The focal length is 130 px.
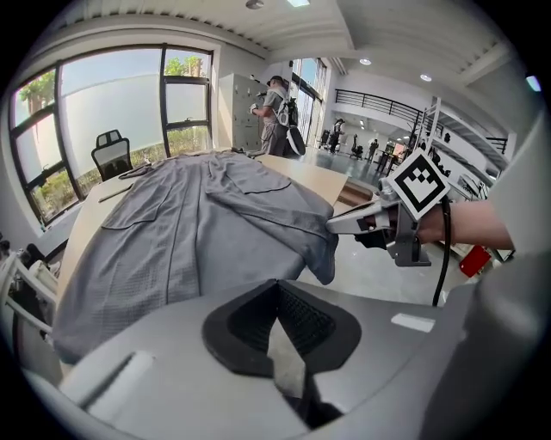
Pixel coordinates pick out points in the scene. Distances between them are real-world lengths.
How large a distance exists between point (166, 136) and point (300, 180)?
2571 millimetres

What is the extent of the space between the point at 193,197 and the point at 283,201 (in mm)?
220

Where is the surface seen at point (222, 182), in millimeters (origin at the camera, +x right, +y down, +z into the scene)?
(-151, -102, 358)

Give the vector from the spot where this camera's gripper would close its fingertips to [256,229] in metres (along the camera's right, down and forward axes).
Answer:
(-0.038, -0.033, 0.114)

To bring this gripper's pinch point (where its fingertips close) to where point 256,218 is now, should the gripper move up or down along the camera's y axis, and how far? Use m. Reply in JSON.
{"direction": "up", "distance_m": 0.051}

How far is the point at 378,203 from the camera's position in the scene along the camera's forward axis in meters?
0.17

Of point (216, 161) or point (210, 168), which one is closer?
point (210, 168)

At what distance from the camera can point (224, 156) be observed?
63.3cm

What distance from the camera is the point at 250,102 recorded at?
1867mm

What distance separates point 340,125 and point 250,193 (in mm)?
7142

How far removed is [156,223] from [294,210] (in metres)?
0.28

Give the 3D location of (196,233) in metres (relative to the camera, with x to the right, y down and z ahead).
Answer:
(-0.128, 0.026, 0.195)

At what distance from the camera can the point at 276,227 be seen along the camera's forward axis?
231 mm

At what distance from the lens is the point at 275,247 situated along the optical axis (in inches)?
7.70

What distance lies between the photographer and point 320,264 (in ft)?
0.61

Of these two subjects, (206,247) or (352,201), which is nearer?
(206,247)

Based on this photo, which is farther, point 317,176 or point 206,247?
point 317,176

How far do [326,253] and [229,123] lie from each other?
8.159 ft

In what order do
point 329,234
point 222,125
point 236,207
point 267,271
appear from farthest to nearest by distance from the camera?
1. point 222,125
2. point 236,207
3. point 329,234
4. point 267,271

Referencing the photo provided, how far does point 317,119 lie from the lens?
197.43 inches

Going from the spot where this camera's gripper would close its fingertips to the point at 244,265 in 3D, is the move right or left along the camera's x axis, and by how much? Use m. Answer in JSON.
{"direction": "left", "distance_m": 0.048}

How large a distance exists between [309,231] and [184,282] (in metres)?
0.20

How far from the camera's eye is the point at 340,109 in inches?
188.40

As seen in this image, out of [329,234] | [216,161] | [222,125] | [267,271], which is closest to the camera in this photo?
[267,271]

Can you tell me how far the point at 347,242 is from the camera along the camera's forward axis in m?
1.32

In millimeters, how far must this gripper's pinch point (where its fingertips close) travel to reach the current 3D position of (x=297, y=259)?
76

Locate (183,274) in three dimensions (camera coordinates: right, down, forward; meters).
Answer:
(-0.111, 0.070, 0.133)
